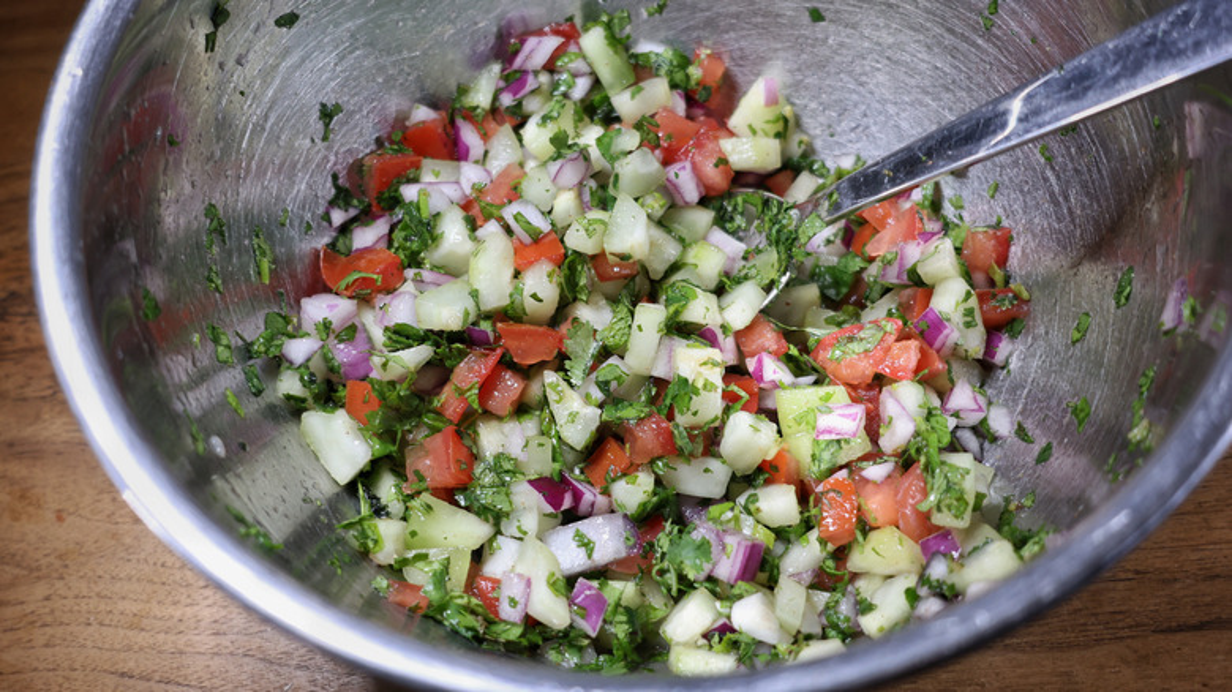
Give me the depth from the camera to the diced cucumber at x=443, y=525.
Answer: 27.1 cm
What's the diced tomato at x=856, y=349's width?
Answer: 1.2 cm
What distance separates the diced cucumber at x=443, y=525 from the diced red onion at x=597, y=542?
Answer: 3.2 cm
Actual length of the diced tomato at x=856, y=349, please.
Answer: 1.9 cm
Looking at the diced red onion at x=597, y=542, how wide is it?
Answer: 1.0 cm
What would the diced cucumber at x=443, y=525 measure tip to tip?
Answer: 1.8 cm
